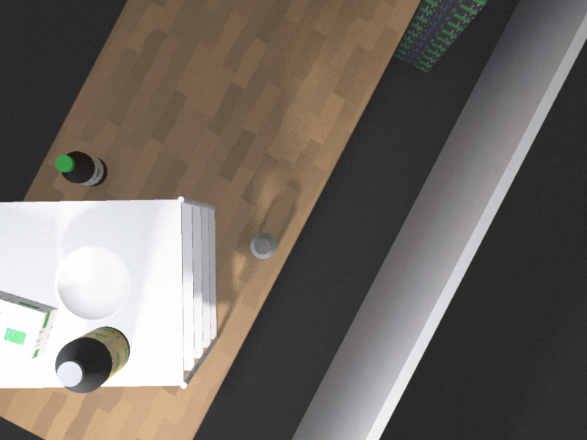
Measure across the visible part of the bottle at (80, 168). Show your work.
Physical size ~ 5.6 cm
Edges: (77, 182), (85, 153)
Size in the image = sqrt((85 - 77)**2 + (182 - 153)**2) = 30 px
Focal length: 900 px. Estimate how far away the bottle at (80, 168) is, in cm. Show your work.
Depth = focal length * physical size / size in the image = 900 * 5.6 / 30 = 168.0 cm
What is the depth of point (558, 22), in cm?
180.8
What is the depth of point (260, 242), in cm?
168.1
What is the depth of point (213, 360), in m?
1.827
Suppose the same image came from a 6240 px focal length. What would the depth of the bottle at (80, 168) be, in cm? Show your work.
Depth = focal length * physical size / size in the image = 6240 * 5.6 / 30 = 1164.8 cm
